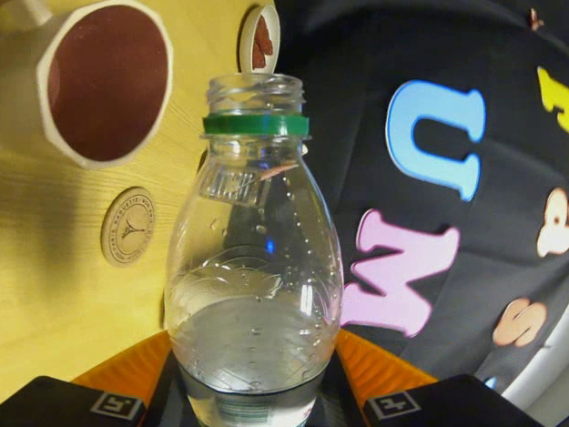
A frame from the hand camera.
Question: Distance from camera to the spot at (373, 211) minus distance to the spot at (18, 288): what is it? Answer in centimeters.
Answer: 52.5

Question: Distance from camera to the spot at (352, 217) minus distance to the spot at (289, 402): what is it? Answer in centimeters.
Answer: 59.8

Question: Please tell me the depth of the spot at (347, 120) as seen from the camera. Answer in centimeters.
Answer: 68.9

Question: What's the z-distance of the spot at (491, 217) from the camera? Answer in centimeters.
Answer: 66.9

